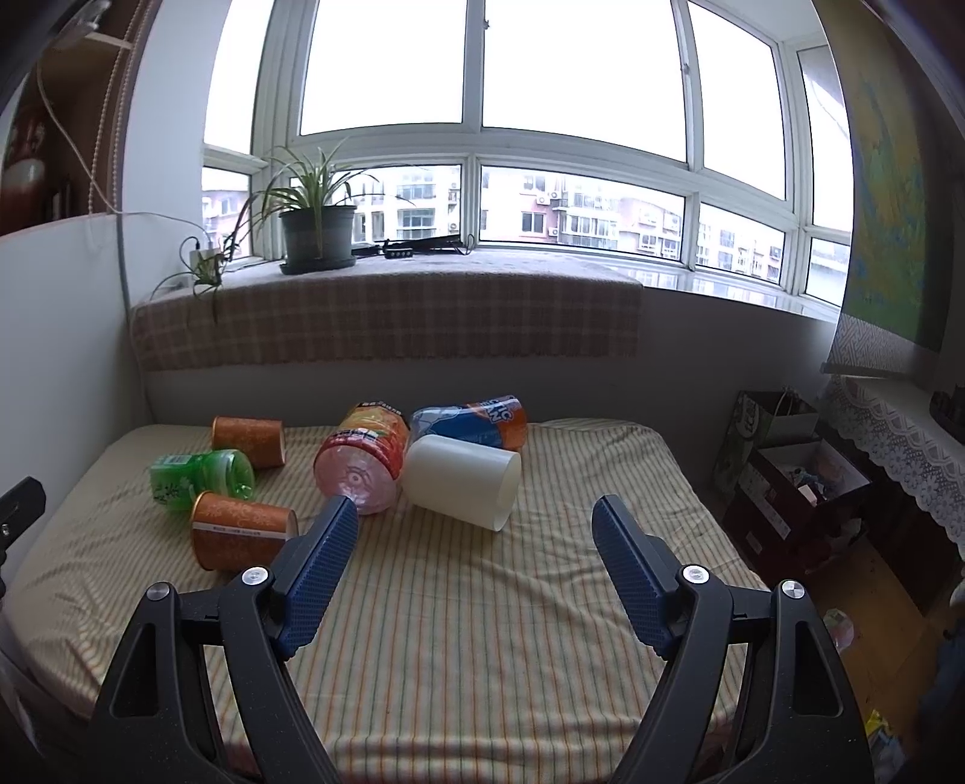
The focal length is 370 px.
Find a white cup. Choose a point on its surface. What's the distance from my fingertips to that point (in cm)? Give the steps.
Where the fingertips would meet: at (478, 504), depth: about 12.9 cm
White cup: at (470, 483), depth: about 30.2 cm
Ahead = object depth - fingertip depth = 30.2 - 12.9 = 17.3 cm
Right of the fingertips: about -0.5 cm
Down from the fingertips: about 3.1 cm
Straight-line distance = sqrt(ahead^2 + right^2 + down^2) = sqrt(17.3^2 + (-0.5)^2 + 3.1^2) = 17.6 cm
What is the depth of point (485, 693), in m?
0.187
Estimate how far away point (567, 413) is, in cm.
61.9
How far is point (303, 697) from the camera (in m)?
0.168
